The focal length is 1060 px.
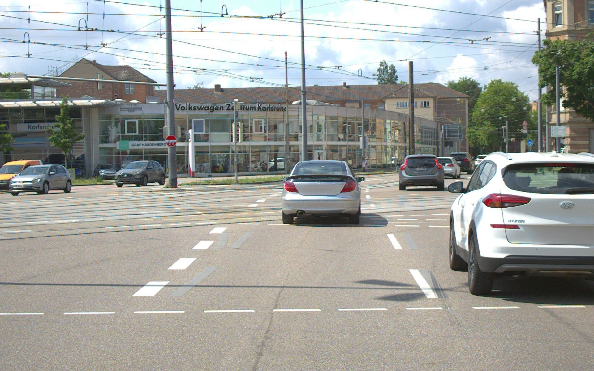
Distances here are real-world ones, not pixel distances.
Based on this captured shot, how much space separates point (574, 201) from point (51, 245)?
10.2 m

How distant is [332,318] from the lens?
10.4 meters

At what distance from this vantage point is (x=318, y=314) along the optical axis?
10.7 meters

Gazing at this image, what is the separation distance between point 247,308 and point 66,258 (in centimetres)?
604

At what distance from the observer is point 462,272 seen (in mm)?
14519

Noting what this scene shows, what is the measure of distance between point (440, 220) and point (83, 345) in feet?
53.3

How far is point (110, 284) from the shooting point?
516 inches

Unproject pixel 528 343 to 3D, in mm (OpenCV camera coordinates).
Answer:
(1989, 1371, 9015)

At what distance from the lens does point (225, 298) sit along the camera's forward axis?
11805mm

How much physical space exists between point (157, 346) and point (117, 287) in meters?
4.29

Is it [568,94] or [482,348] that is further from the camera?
[568,94]

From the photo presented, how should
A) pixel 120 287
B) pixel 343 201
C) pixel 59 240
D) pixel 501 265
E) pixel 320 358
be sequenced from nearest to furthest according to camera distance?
1. pixel 320 358
2. pixel 501 265
3. pixel 120 287
4. pixel 59 240
5. pixel 343 201

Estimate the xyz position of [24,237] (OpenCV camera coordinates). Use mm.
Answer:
(-5067, 1041, 19850)

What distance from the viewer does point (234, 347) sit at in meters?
8.66

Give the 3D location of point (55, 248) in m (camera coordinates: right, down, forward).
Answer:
(-4.05, 1.11, 17.93)

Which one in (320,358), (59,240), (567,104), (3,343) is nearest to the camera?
(320,358)

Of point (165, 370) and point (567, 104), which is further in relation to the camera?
point (567, 104)

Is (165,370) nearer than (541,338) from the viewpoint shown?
Yes

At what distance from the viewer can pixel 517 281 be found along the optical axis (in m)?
11.7

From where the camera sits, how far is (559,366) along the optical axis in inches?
315

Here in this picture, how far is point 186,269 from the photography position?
1491cm

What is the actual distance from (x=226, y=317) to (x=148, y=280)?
136 inches

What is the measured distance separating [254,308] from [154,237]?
8.94 metres
